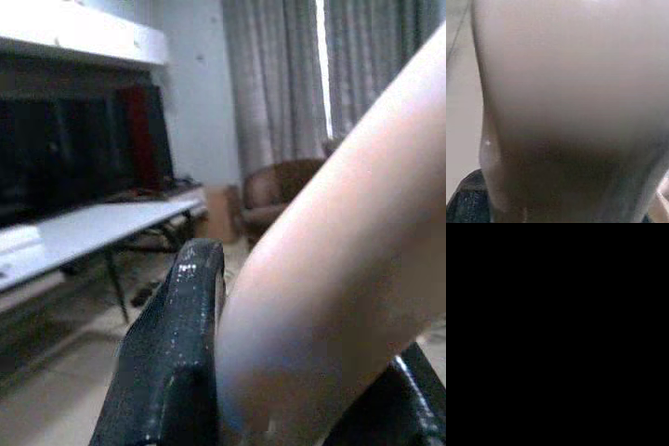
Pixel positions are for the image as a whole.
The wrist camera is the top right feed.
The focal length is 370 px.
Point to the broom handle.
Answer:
(594, 114)

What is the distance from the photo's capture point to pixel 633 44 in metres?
0.070

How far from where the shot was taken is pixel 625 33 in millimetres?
69

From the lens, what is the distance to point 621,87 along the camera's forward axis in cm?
7.0

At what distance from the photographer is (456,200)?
64mm

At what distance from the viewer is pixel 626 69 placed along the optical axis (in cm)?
7.0

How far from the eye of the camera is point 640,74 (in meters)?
0.070
